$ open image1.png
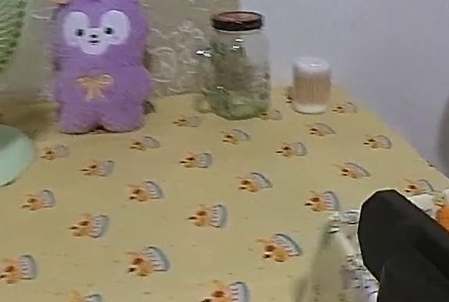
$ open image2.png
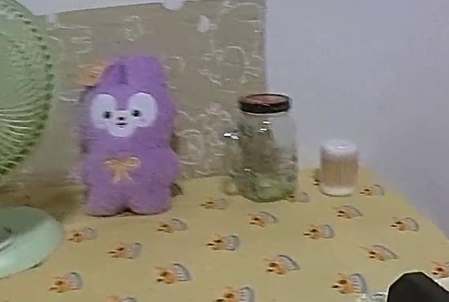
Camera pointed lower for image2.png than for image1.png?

No.

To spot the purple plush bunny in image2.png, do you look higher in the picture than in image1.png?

No.

